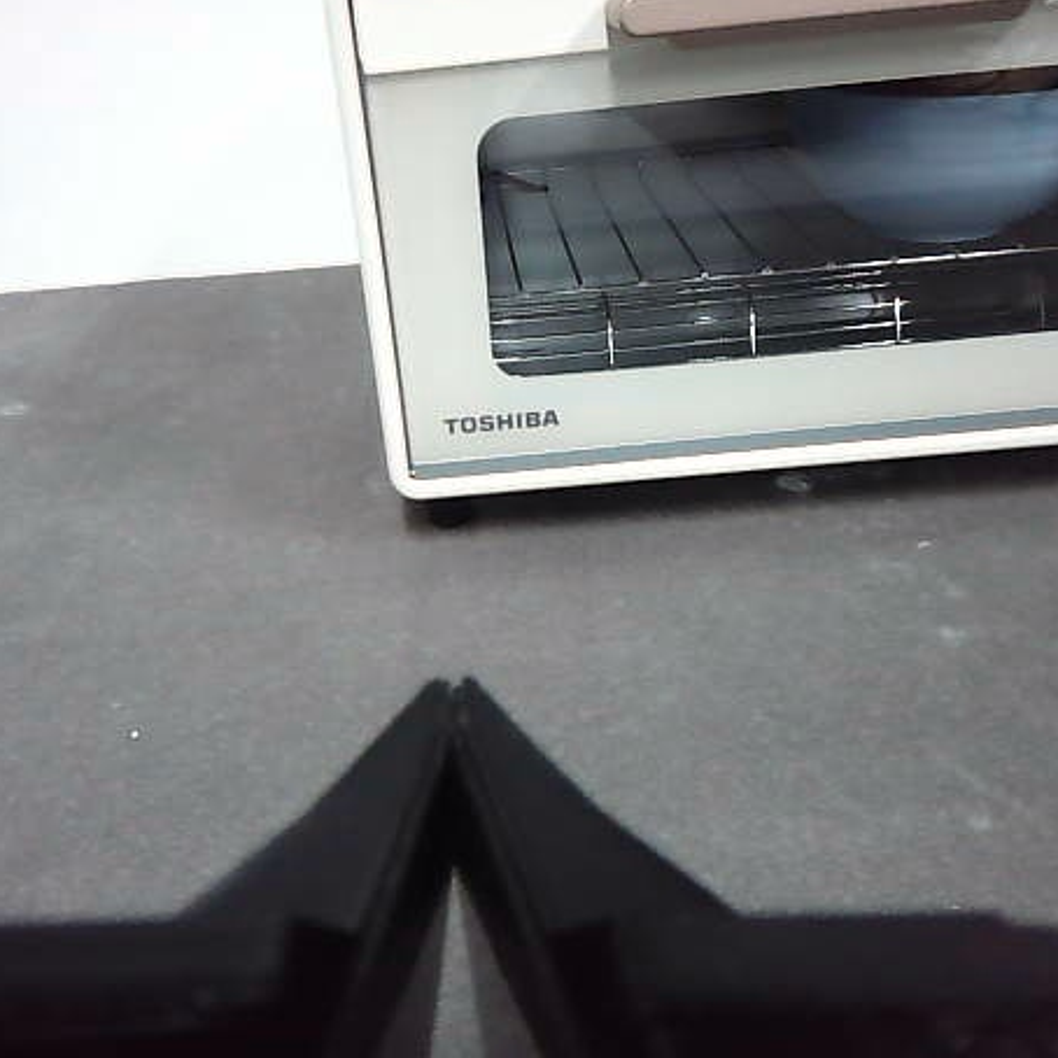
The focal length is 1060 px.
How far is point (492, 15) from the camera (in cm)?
31.3
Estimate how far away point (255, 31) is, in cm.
67.2
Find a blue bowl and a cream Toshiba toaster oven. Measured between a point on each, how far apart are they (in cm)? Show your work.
Blue bowl: at (924, 166), depth: about 34.0 cm
Cream Toshiba toaster oven: at (611, 287), depth: about 35.8 cm
Gap in the image plane: about 10.3 cm
Depth gap = 35.8 - 34.0 = 1.8 cm
Distance = sqrt(gap in the image plane^2 + depth gap^2) = sqrt(10.3^2 + 1.8^2) = 10.5 cm
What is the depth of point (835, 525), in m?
0.401
